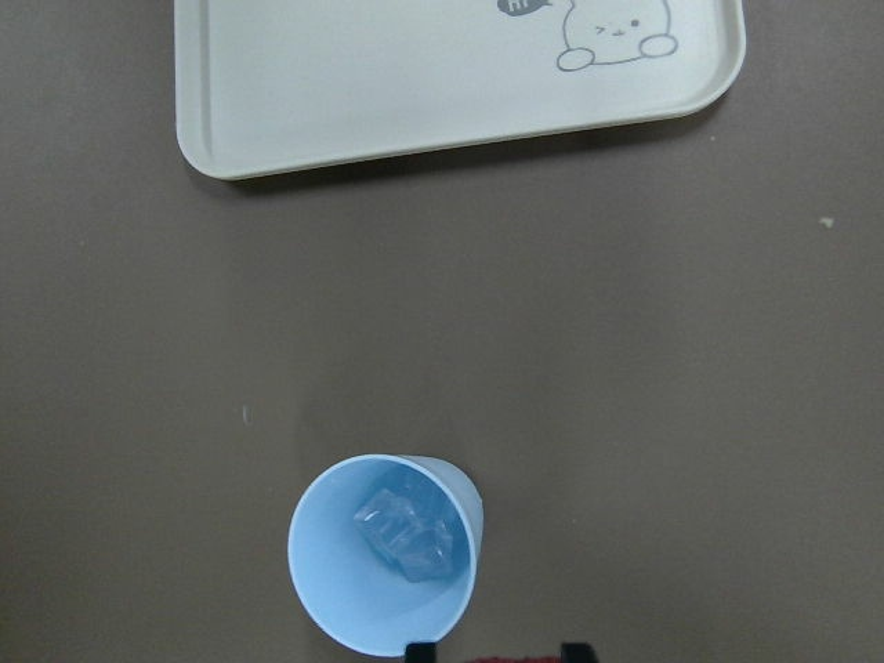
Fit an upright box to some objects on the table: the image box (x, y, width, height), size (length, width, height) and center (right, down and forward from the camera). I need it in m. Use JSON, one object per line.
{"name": "light blue cup", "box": [289, 454, 194, 202], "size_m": [0.075, 0.073, 0.080], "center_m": [-0.017, 0.093, 0.292]}

